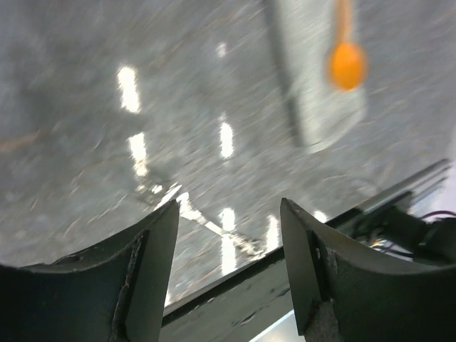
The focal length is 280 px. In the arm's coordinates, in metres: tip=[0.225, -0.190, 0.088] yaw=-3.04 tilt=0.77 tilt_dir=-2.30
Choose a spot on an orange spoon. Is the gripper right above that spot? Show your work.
Orange spoon: at (347, 58)
Going straight down, the gripper lands at: (165, 162)
Gap right in the picture ≈ 0.180 m
Gap up in the picture ≈ 0.072 m
Picture right, in the arm's axes = (cos(yaw), sin(yaw)) = (cos(-3.04), sin(-3.04)) = (-0.995, -0.101)
Picture up, in the arm's axes = (-sin(yaw), cos(yaw)) = (0.101, -0.995)
Move = gap right × picture right + gap up × picture up = 0.180 × (-0.995, -0.101) + 0.072 × (0.101, -0.995) = (-0.172, -0.090) m
New position = tip + move = (0.225, -0.190) + (-0.172, -0.090) = (0.053, -0.280) m
Length of the move = √((-0.172)² + (-0.090)²) = 0.194 m
Lined up (within 0.02 m)? 0.194 ≥ 0.02, so no
